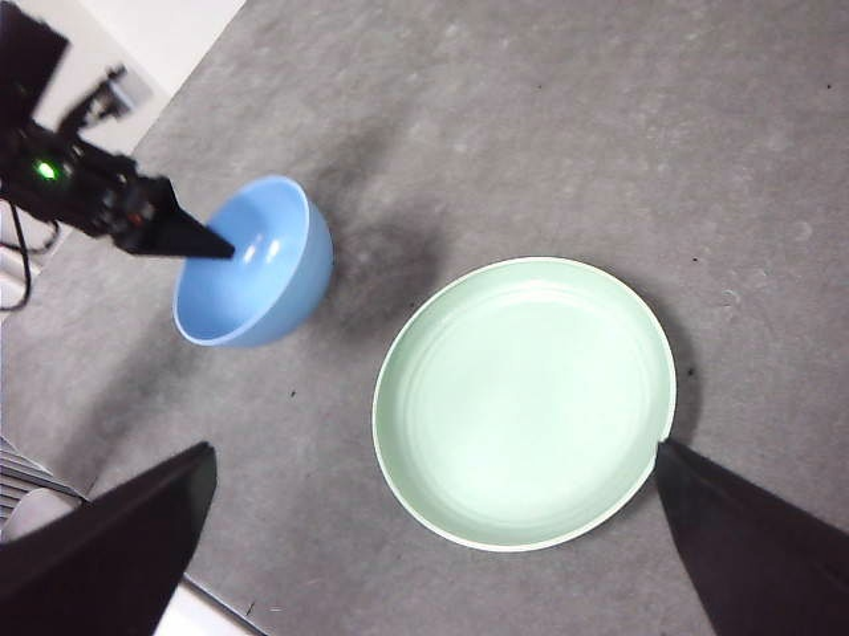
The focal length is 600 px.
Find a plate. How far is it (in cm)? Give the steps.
Position in the image: (525, 396)
Edge pixels: (373, 404), (674, 404)
Size in the image = 674 - 373 = 301 px
Real size ≈ 19.4 cm
Distance from the camera = focal length · real size / size in the image = 600 · 19.4 / 301 = 38.7 cm
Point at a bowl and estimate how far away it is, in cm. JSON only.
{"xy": [252, 265], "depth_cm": 50.5}
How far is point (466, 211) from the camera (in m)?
0.508
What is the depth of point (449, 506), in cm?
38.3
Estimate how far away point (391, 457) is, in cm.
39.9
